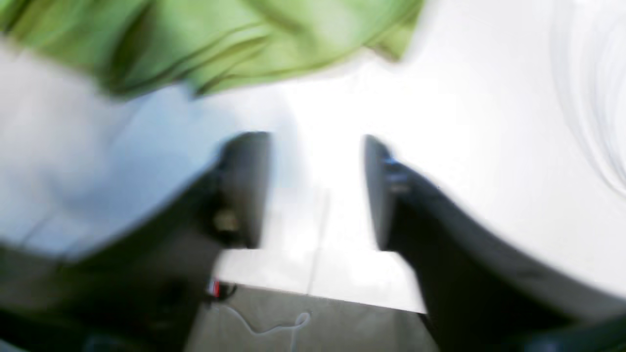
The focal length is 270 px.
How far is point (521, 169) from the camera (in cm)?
20.7
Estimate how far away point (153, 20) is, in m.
0.167
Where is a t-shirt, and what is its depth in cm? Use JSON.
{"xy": [220, 39], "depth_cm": 17.2}
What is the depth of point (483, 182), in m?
0.205
